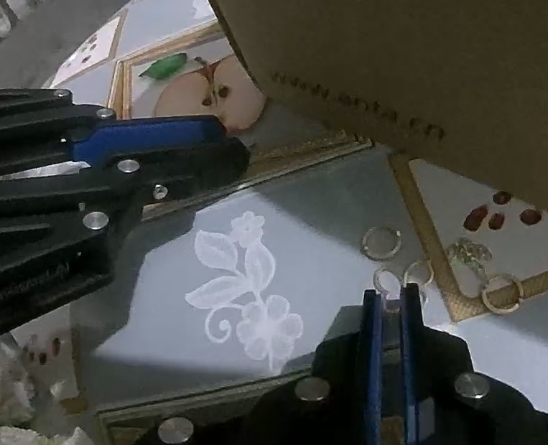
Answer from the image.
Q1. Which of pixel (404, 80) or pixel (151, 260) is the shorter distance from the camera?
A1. Looks like pixel (404, 80).

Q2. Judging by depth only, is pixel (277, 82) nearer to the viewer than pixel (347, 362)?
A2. Nope

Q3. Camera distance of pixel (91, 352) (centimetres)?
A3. I'd estimate 16.2 cm.

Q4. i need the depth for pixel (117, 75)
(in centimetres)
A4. 25.2 cm, roughly.

